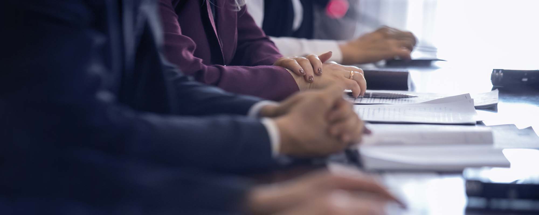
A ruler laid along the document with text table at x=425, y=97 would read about 0.27m.
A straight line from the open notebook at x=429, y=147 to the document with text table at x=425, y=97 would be 0.33m long.
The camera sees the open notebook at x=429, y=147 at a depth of 0.96m.
